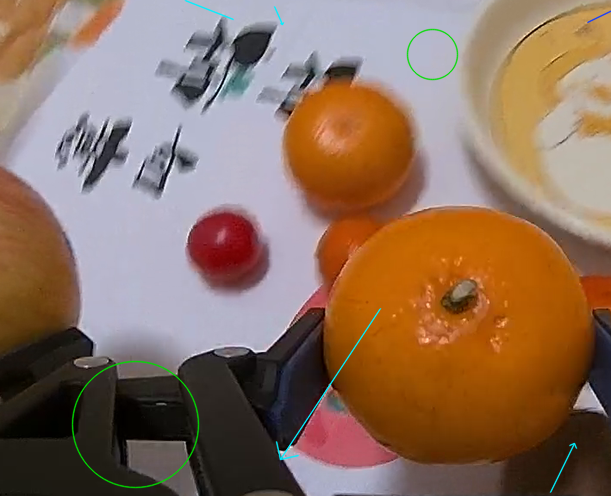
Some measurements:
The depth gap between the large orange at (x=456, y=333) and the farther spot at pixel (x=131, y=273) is 19.5 centimeters.
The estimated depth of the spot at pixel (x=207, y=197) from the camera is 31.9 centimeters.
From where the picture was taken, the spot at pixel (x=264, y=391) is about 10.7 centimeters away.
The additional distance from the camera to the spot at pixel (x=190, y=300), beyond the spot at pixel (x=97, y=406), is 20.6 centimeters.
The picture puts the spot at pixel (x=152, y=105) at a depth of 36.5 centimeters.
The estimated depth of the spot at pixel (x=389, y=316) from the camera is 11.8 centimeters.
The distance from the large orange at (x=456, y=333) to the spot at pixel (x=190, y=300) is 19.6 centimeters.
